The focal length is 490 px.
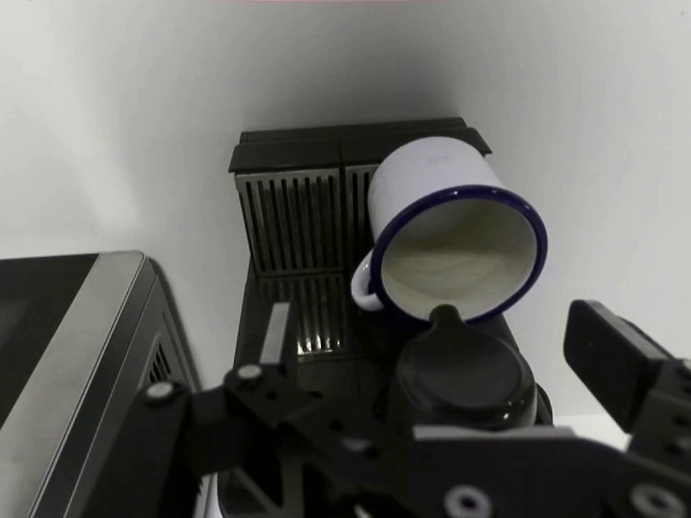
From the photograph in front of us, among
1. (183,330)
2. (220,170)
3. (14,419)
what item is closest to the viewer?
(14,419)

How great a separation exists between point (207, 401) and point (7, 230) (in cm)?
38.8

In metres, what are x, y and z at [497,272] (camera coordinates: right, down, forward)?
(0.089, 0.008, 0.292)

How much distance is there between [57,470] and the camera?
25.5 centimetres

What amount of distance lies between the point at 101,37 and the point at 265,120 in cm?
12.0

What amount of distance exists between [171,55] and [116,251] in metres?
0.180

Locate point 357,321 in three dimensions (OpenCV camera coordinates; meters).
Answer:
(0.008, 0.041, 0.322)

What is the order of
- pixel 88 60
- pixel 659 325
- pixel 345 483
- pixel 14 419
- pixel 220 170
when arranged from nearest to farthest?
pixel 345 483 → pixel 14 419 → pixel 88 60 → pixel 220 170 → pixel 659 325

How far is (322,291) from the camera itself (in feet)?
1.132

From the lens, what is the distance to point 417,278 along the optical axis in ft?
0.984

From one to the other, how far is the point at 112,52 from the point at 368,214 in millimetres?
206

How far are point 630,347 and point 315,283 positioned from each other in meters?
0.245

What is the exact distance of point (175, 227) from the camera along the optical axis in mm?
414

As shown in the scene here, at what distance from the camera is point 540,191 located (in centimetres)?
41.8

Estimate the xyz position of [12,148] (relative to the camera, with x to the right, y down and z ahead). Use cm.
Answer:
(-25.1, -8.3, 36.5)

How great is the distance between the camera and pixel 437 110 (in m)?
0.371

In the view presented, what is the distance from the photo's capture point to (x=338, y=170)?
0.311 meters

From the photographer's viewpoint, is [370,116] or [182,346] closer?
[370,116]

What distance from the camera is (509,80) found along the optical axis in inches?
14.25

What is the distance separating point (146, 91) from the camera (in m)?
0.347

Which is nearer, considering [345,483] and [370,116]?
[345,483]

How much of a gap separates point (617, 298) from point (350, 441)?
19.32 inches

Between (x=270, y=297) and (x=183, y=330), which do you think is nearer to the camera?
(x=270, y=297)
